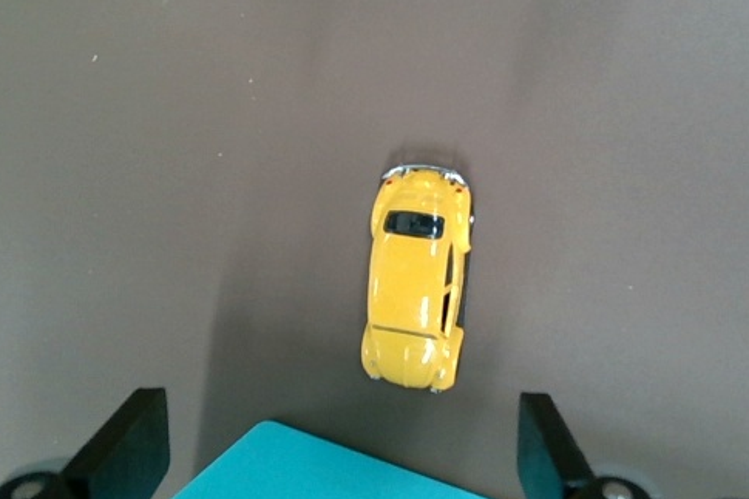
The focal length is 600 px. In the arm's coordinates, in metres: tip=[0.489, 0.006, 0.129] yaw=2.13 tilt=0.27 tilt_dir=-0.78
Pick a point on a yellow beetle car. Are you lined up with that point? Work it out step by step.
Yellow beetle car: at (423, 209)
Going straight down, the gripper lands at: (421, 284)
Offset right in the image ≈ -0.001 m
Offset up in the image ≈ 0.031 m
Image right, in the arm's axes = (cos(yaw), sin(yaw)) = (cos(2.13), sin(2.13)) = (-0.531, 0.848)
Image up, in the arm's axes = (-sin(yaw), cos(yaw)) = (-0.848, -0.531)
Move = offset right * image right + offset up * image up = -0.001 * (-0.531, 0.848) + 0.031 * (-0.848, -0.531) = (-0.026, -0.017) m
Target = tip + move = (0.489, 0.006) + (-0.026, -0.017) = (0.463, -0.011) m
Distance to move = sqrt((-0.026)^2 + (-0.017)^2) = 0.031 m
Lined up (within 0.02 m)? 0.031 >= 0.02, so no
